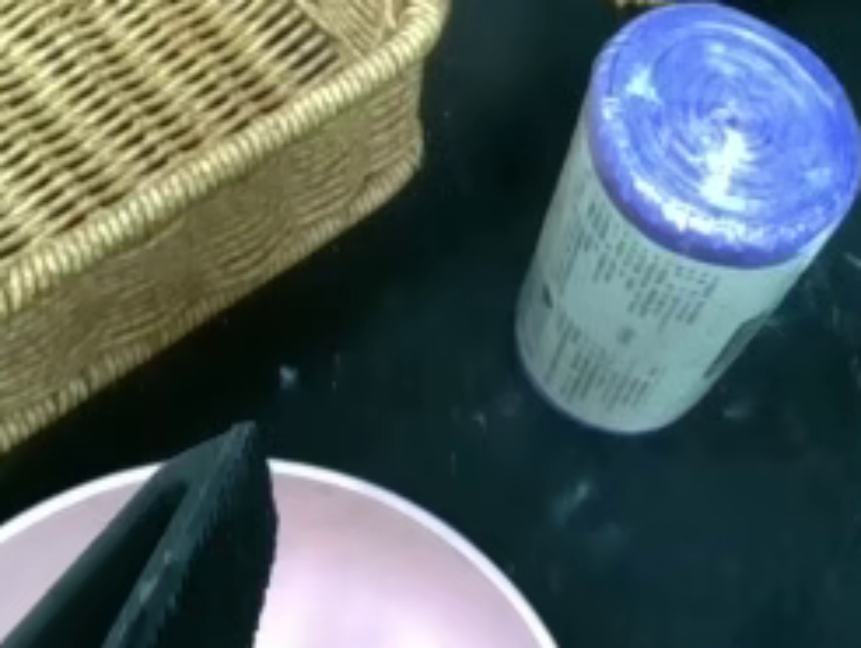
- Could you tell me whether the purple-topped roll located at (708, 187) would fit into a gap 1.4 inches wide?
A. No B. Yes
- A
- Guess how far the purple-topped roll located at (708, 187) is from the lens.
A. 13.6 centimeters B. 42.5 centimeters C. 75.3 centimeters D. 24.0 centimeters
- D
